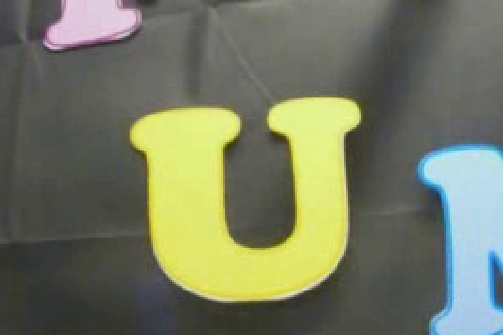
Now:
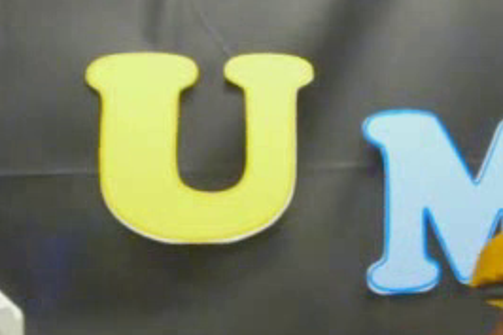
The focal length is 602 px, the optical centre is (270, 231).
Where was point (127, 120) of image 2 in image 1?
[174, 179]
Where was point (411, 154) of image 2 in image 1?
[472, 193]
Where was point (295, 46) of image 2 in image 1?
[341, 85]
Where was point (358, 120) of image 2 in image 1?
[415, 159]
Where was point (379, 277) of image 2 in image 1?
[443, 328]
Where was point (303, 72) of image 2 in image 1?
[349, 114]
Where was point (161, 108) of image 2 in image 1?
[206, 165]
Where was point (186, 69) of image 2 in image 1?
[227, 121]
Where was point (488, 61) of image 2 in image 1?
out of view
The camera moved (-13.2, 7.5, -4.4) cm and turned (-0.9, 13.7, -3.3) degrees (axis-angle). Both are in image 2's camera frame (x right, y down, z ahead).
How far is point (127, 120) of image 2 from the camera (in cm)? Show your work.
Same point in image 1: (174, 179)
Lens distortion: too large to triangulate
Depth by eye ≈ 90.7 cm
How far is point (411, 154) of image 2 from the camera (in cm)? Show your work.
Same point in image 1: (472, 193)
Lens distortion: too large to triangulate
Depth by eye ≈ 93.9 cm
